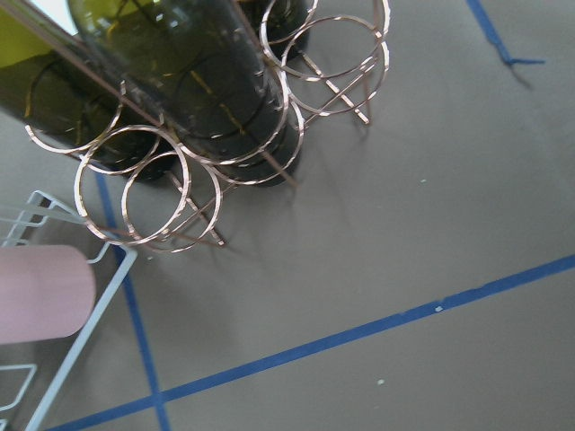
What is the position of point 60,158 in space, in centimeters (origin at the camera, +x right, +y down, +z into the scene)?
(-24.1, -6.3, 44.3)

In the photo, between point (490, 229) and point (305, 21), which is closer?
point (490, 229)

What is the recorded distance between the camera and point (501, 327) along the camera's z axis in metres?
0.331

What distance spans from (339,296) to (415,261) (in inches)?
2.80

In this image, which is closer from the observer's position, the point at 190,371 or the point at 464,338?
the point at 464,338

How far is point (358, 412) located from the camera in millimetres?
343

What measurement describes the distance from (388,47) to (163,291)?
0.311 metres

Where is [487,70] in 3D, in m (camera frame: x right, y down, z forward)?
(0.176, -0.130, 0.367)

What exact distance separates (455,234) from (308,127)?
16.1 centimetres

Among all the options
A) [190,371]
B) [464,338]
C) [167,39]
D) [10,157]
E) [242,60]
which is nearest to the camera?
[167,39]

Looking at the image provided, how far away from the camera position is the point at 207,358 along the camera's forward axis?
0.376 m

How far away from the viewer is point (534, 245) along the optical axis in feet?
1.103

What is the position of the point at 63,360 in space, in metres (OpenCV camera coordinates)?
(-0.217, 0.138, 0.403)

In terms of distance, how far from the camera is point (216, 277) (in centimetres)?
38.6

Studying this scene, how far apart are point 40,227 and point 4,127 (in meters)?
0.131

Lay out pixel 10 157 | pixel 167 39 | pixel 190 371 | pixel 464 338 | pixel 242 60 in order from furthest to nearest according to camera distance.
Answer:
pixel 10 157, pixel 190 371, pixel 464 338, pixel 242 60, pixel 167 39

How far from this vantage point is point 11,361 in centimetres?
41.4

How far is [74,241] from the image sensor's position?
0.422 m

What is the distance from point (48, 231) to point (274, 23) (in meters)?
0.305

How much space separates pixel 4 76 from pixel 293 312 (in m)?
0.270

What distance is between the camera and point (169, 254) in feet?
1.310

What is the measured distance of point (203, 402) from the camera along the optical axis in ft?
1.213
